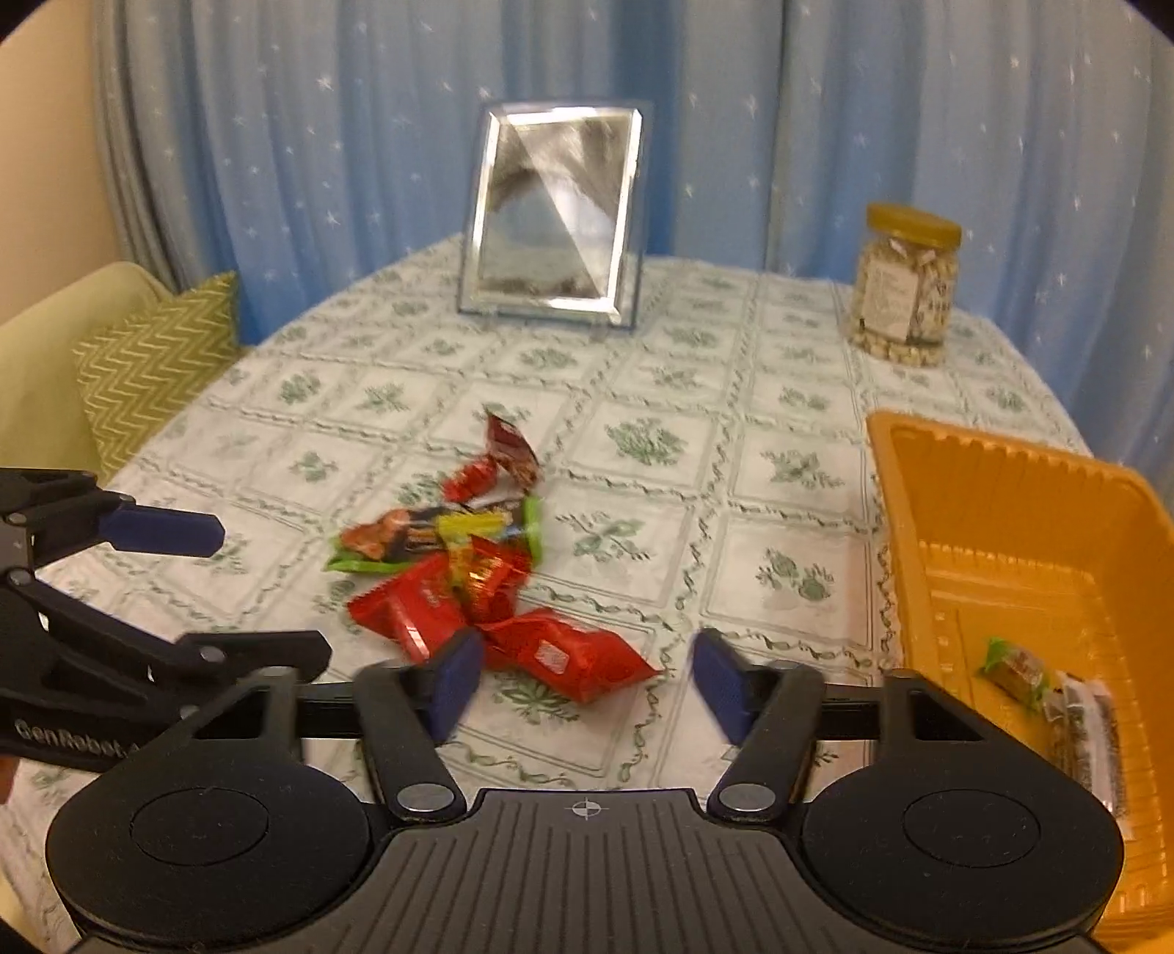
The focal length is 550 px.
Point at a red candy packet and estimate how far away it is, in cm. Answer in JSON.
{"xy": [580, 664], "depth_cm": 19.0}
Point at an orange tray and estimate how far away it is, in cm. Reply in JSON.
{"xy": [1029, 544], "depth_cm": 24.0}
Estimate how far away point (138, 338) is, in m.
0.715
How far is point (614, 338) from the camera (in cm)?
45.1
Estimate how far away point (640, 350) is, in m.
0.436
